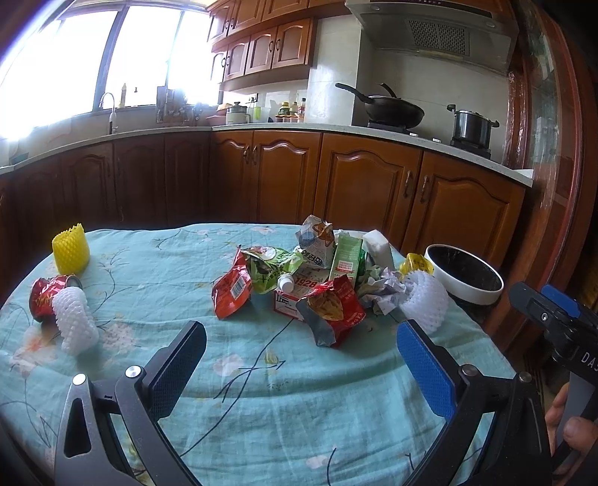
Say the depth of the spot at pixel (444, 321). 13.7 inches
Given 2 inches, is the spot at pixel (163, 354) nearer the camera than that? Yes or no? no
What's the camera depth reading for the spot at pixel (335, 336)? 11.1 inches
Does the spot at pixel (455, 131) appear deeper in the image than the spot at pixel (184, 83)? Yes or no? no
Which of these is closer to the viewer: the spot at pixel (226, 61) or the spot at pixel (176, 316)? the spot at pixel (176, 316)
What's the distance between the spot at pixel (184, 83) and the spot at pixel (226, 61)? 16.9 inches
